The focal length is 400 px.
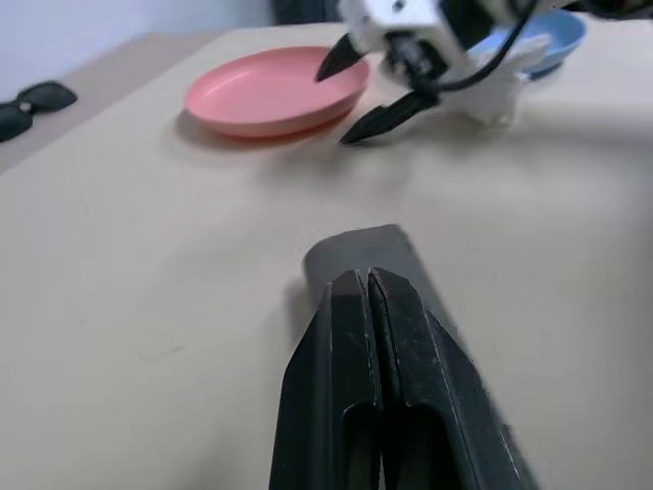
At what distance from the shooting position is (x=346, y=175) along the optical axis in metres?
0.31

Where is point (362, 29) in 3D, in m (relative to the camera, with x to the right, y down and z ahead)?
(0.022, -0.132, 0.243)

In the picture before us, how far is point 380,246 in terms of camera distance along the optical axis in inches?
7.82

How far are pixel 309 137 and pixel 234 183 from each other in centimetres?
8.2

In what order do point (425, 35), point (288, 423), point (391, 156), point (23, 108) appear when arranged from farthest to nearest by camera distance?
point (23, 108)
point (391, 156)
point (425, 35)
point (288, 423)

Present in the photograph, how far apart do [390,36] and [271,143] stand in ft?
0.49

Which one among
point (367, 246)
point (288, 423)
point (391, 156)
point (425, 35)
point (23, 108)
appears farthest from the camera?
point (23, 108)

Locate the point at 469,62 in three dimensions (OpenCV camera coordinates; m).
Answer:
(0.099, -0.127, 0.278)

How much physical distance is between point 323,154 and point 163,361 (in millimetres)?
203

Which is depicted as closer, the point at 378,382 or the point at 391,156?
the point at 378,382

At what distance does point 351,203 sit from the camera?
282 millimetres

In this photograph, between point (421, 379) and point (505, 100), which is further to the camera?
point (505, 100)

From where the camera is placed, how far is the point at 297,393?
0.06m

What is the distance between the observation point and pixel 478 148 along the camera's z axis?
1.025 ft

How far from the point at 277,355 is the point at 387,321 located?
143 mm

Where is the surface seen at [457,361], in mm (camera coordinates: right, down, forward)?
(21, 18, 64)

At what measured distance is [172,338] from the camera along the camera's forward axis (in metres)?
0.22

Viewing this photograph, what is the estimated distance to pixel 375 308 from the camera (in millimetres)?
74

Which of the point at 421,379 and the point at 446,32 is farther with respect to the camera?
the point at 446,32

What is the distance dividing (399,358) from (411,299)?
16 mm

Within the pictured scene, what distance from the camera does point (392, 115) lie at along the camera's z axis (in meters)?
0.30

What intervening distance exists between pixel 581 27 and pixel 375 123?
27.0 cm

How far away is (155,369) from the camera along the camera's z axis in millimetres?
204
